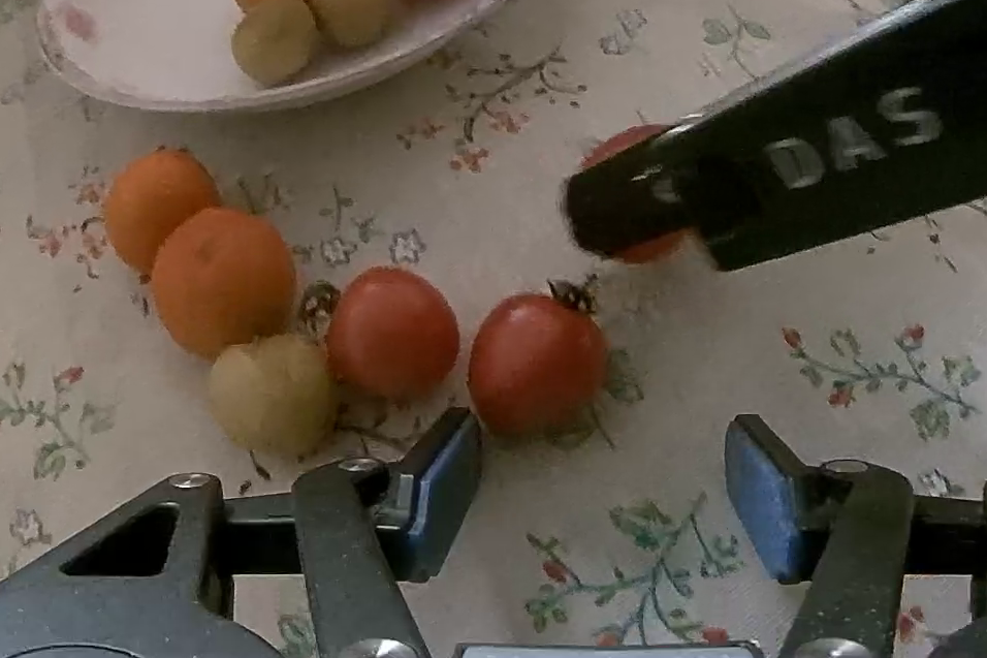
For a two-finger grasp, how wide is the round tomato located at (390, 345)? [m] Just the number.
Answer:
0.03
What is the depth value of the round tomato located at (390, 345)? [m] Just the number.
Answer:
0.16
